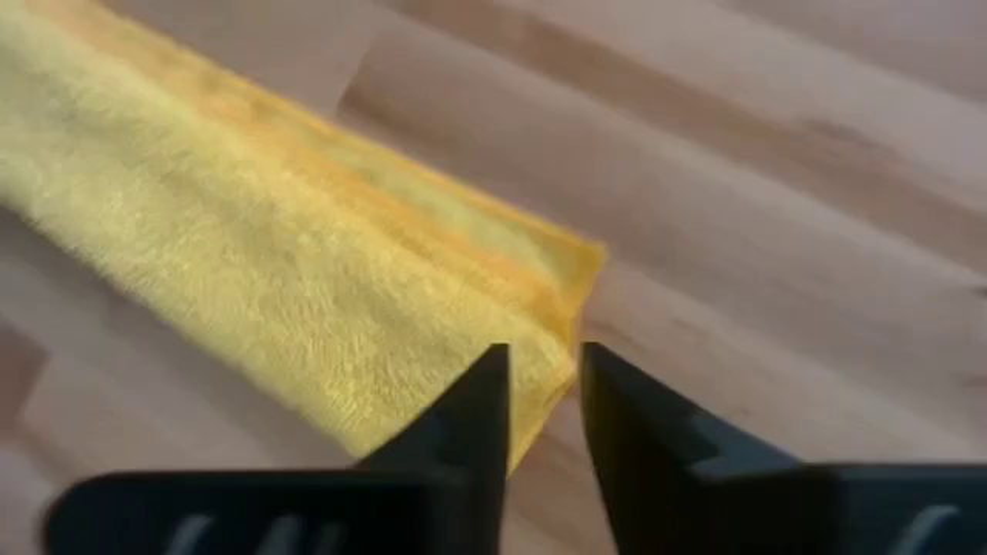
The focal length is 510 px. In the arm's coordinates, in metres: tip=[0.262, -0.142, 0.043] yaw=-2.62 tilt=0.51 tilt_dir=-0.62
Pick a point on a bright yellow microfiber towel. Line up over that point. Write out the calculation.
Bright yellow microfiber towel: pixel (336, 269)
Spot straight below the gripper: (569, 356)
Error right in the picture ~ -0.073 m
Error up in the picture ~ 0.027 m
Picture right, in the arm's axes = (cos(yaw), sin(yaw)) = (cos(-2.62), sin(-2.62)) = (-0.867, -0.498)
Picture up, in the arm's axes = (-sin(yaw), cos(yaw)) = (0.498, -0.867)
Move = error right * picture right + error up * picture up = -0.073 * (-0.867, -0.498) + 0.027 * (0.498, -0.867) = (0.077, 0.013) m
New position = tip + move = (0.262, -0.142) + (0.077, 0.013) = (0.339, -0.129) m
Length of the move = sqrt(0.077**2 + 0.013**2) = 0.078 m
Lined up before moving (within 0.02 m)? 0.078 >= 0.02, so no
